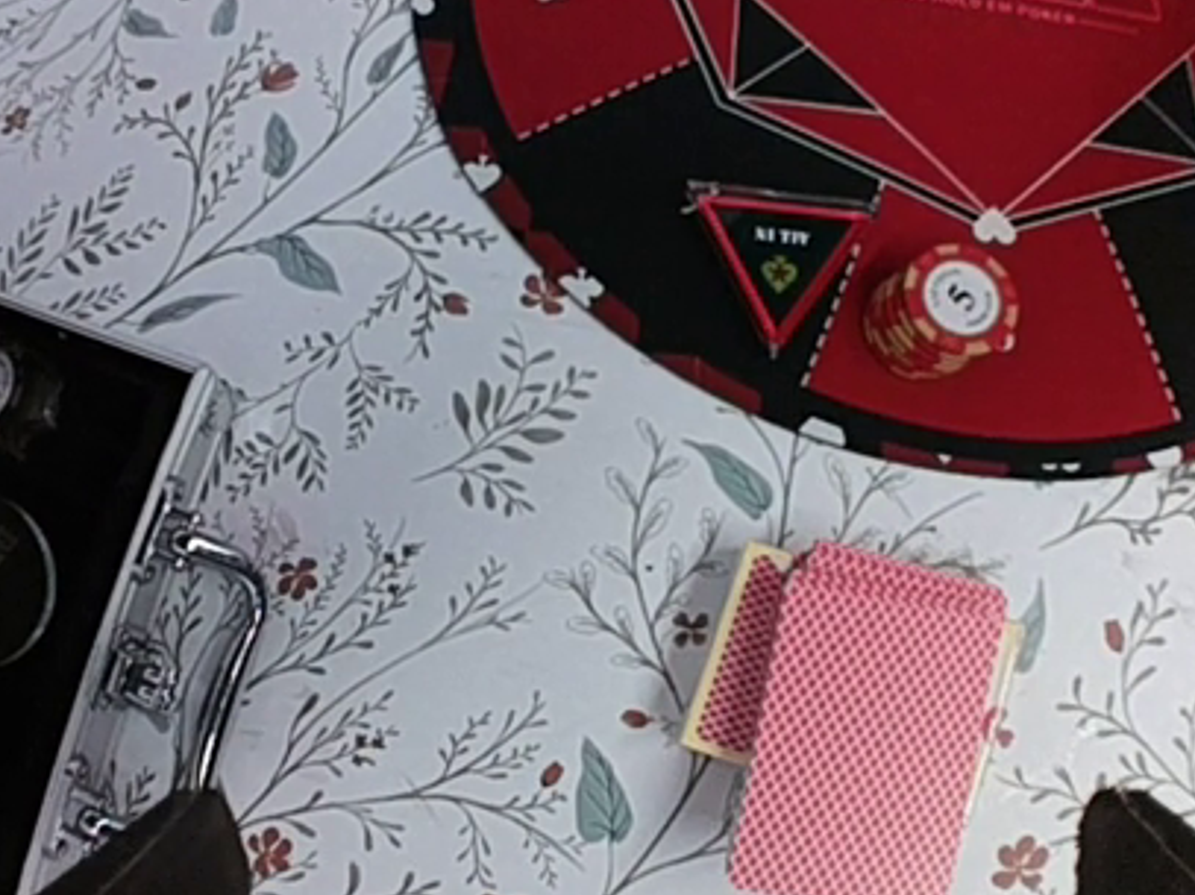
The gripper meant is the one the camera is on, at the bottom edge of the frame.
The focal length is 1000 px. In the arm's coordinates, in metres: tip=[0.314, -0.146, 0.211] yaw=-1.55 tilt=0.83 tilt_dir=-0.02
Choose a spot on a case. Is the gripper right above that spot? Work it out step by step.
Case: pixel (98, 711)
Going straight down, the gripper lands at: (635, 777)
Error right in the picture ≈ -0.167 m
Error up in the picture ≈ 0.008 m
Picture right, in the arm's axes = (cos(yaw), sin(yaw)) = (cos(-1.55), sin(-1.55)) = (0.021, -1.000)
Picture up, in the arm's axes = (-sin(yaw), cos(yaw)) = (1.000, 0.021)
Move = error right × picture right + error up × picture up = -0.167 × (0.021, -1.000) + 0.008 × (1.000, 0.021) = (0.004, 0.167) m
Target = tip + move = (0.314, -0.146) + (0.004, 0.167) = (0.318, 0.021) m
Distance to move = √(0.004² + 0.167²) = 0.167 m
Lined up (within 0.02 m)? 0.167 ≥ 0.02, so no
